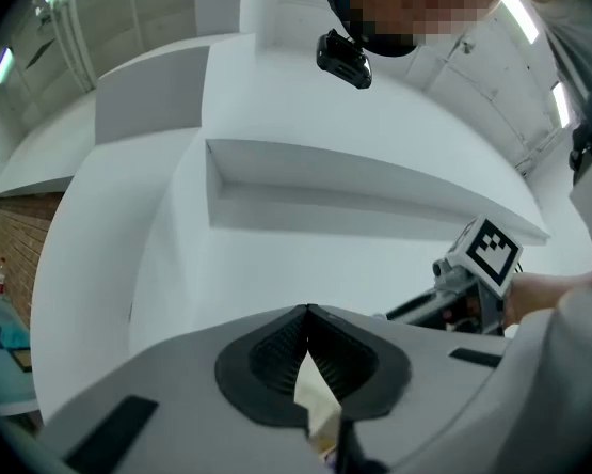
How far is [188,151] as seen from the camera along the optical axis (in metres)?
0.258

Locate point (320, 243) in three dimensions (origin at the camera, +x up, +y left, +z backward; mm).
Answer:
(-19, -66, -430)

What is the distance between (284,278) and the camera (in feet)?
1.261

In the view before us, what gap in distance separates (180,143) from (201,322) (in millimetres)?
387

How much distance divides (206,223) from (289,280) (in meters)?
0.251

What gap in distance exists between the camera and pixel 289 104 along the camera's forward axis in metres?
0.381

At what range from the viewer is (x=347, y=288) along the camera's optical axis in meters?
0.394

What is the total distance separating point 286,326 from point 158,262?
245 mm

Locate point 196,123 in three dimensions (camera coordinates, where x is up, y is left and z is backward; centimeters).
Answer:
(24.7, 22.2, -27.8)

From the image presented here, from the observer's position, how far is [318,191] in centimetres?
48.9

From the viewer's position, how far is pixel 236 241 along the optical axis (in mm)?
401

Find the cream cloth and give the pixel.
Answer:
(317, 400)

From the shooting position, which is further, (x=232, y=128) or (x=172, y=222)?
(x=232, y=128)

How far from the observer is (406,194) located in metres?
0.482

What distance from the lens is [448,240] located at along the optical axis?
0.508m

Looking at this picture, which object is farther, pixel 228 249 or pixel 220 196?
pixel 220 196

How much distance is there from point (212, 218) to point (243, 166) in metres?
0.163

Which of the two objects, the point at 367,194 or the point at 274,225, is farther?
the point at 367,194
